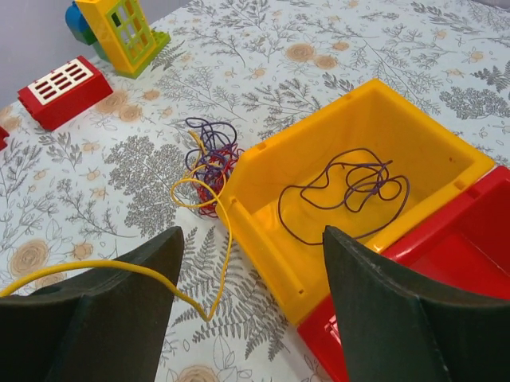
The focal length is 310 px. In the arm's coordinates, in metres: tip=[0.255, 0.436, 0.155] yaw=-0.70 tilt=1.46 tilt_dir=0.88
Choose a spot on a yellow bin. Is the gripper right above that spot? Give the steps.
Yellow bin: at (372, 118)
Where the gripper would land: (270, 295)
Gap right in the picture ~ 0.098 m
Gap up in the picture ~ 0.144 m
Picture right, in the arm's axes = (cos(yaw), sin(yaw)) = (cos(-0.70), sin(-0.70)) = (0.765, -0.644)
Picture up, in the arm's axes = (-sin(yaw), cos(yaw)) = (0.644, 0.765)
Move = gap right * picture right + gap up * picture up = 0.098 * (0.765, -0.644) + 0.144 * (0.644, 0.765) = (0.168, 0.047) m
New position = tip + move = (0.255, 0.436) + (0.168, 0.047) = (0.423, 0.483) m
Distance to move = sqrt(0.168**2 + 0.047**2) = 0.174 m
Lined up (within 0.02 m)? 0.174 >= 0.02, so no
